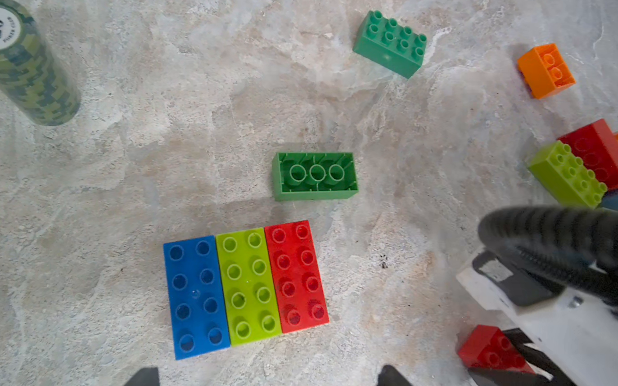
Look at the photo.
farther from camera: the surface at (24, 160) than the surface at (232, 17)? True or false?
False.
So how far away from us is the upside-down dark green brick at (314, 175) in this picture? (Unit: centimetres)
24.1 centimetres.
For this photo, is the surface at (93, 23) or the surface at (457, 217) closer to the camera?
The surface at (93, 23).
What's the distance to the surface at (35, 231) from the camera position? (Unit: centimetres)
17.6 centimetres.
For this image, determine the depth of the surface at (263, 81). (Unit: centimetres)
26.3 centimetres.
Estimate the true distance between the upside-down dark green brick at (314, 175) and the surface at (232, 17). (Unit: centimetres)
15.7 centimetres.
